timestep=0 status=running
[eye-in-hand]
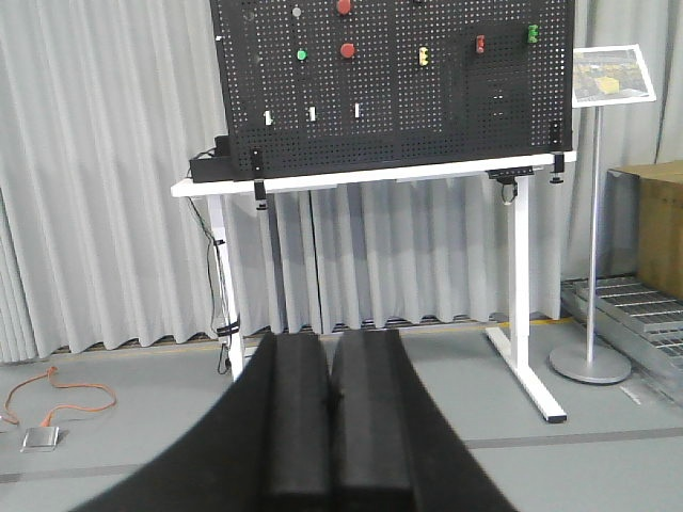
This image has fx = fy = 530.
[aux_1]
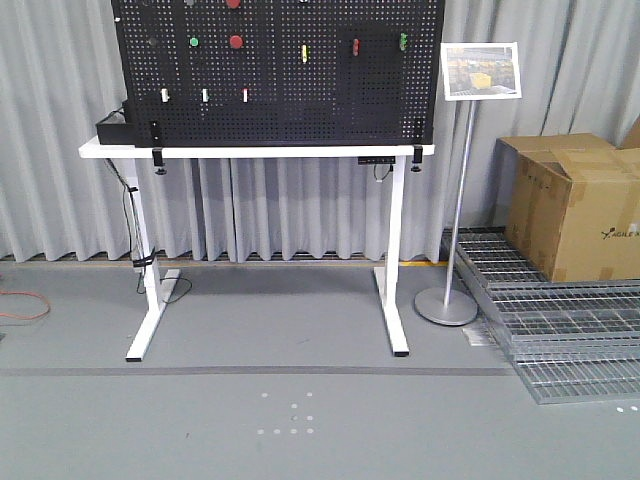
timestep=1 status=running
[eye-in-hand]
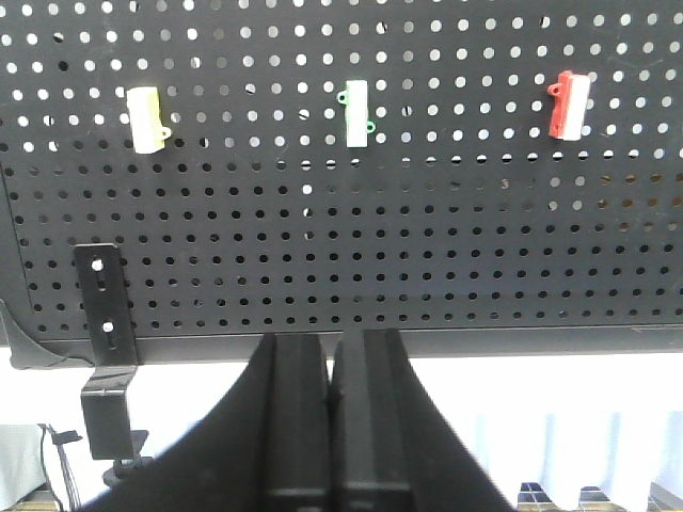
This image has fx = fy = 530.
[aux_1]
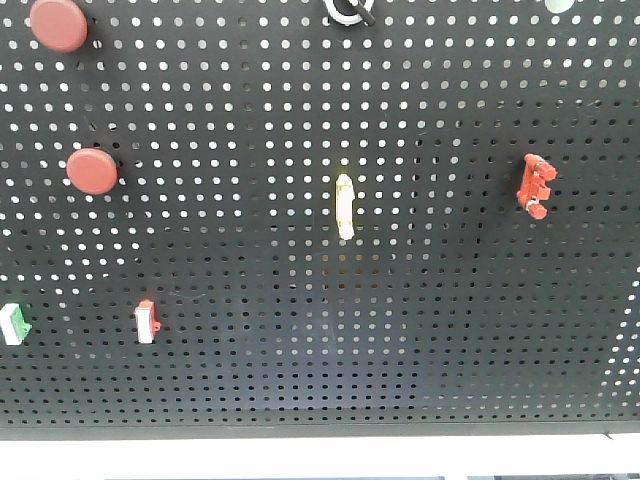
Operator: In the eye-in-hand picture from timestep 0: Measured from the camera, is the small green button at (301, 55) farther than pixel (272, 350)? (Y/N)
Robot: Y
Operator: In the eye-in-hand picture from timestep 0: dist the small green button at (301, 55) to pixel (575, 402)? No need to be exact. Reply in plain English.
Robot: It's about 1.4 m.
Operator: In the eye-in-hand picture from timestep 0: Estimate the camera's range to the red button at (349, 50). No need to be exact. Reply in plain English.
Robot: Approximately 1.4 m.
